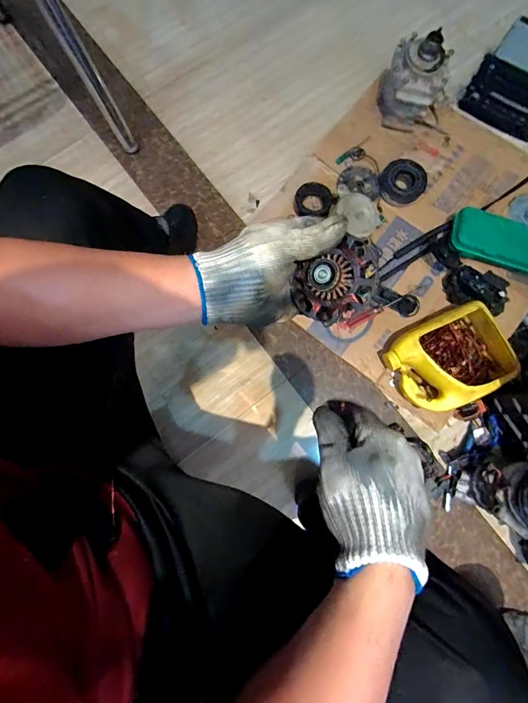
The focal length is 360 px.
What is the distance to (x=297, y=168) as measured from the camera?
0.906 m

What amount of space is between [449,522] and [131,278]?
2.632 feet

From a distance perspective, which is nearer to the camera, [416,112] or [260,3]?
[416,112]

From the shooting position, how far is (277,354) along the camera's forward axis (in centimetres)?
82.2

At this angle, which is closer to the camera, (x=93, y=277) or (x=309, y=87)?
(x=93, y=277)

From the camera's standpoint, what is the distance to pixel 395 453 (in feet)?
0.848

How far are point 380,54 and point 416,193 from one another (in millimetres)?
409

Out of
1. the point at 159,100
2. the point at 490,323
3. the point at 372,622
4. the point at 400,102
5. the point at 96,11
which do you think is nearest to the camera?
the point at 372,622

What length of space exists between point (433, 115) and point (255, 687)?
1.175 meters

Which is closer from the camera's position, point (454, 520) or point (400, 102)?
point (454, 520)

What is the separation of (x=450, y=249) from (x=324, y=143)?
16.13 inches

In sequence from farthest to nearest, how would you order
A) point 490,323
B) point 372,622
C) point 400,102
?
point 400,102 > point 490,323 > point 372,622

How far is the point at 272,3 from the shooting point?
1012mm

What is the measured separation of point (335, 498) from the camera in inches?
9.97

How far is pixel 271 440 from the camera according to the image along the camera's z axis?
2.610ft

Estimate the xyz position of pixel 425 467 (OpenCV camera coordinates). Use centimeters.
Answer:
(34.4, 24.7, 76.9)

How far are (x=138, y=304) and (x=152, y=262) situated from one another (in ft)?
0.124

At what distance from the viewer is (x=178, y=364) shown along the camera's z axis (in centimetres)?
81.8

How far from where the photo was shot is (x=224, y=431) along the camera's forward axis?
2.615ft

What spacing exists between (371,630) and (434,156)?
3.375 ft

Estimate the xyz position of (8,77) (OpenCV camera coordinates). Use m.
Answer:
(-0.653, -0.701, 0.922)

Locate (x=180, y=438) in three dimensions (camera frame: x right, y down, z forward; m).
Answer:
(-0.182, 0.190, 0.785)

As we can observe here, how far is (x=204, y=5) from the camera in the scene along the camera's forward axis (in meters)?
1.034
